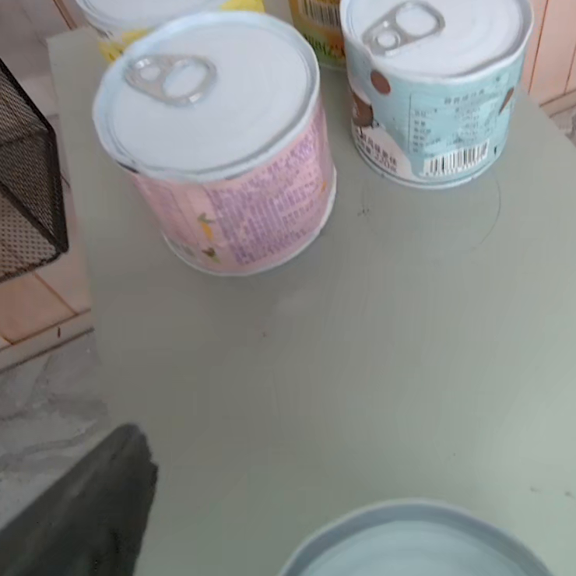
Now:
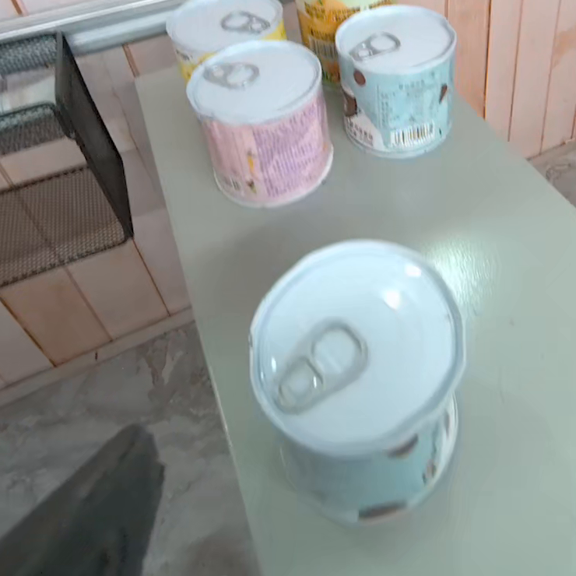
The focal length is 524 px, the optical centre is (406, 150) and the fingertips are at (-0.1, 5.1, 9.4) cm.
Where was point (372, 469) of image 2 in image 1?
out of view
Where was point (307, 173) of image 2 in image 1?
[298, 227]
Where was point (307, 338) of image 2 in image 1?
out of view
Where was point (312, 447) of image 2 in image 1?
out of view
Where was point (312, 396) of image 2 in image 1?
out of view
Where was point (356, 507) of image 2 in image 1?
out of view
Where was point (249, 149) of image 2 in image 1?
[202, 214]
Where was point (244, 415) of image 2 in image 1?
out of view
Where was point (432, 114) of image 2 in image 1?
[488, 131]
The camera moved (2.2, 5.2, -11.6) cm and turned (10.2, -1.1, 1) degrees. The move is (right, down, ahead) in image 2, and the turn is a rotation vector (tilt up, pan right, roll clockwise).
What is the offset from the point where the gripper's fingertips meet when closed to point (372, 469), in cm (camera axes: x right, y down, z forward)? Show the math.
Match in image 1: out of view, so can't triangulate
Estimated depth ≈ 16.6 cm
Right of the camera ≈ -1.1 cm
Down from the camera ≈ 9.4 cm
Offset = (right, down, depth) − fingertips = (-1.1, 9.4, 16.6) − (-0.1, 5.1, 9.4) = (-1.0, 4.3, 7.2) cm
If I closed now, would that point be between the fingertips? no
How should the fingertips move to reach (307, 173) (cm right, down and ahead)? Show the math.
Match in image 1: (298, 227)
Lens distortion: small
Without the rotation = (298, 227) rotated by (-10.2, 1.1, -1) degrees = (306, 327)
Parallax in y = 327 − 173 = 154 px
Pixels from centre = 327 − 150 = 177 px
Depth = (focal length × move down − pixels from centre × move ahead) ÷ parallax = (524 × 5.2 − 177 × (-11.6)) ÷ 154 = (2724.8 − (-2053.2)) ÷ 154 = 4778 ÷ 154 = 31.0 cm
Right of the camera = (x − centre x) × depth ÷ focal length = (307 − 406) × 31.0 ÷ 524 = -5.9 cm
Down from the camera = (y − centre y) × depth ÷ focal length = (173 − 150) × 31.0 ÷ 524 = 1.4 cm
Offset = (right, down, depth) − fingertips = (-5.9, 1.4, 31.0) − (-0.1, 5.1, 9.4) = (-5.8, -3.7, 21.6) cm
If I closed now, would that point be between the fingertips? no
